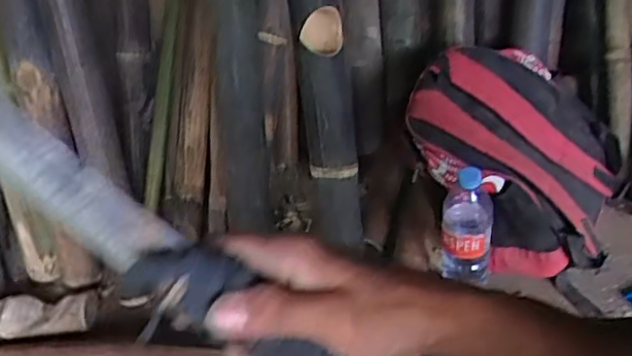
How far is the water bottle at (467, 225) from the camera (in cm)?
95.0
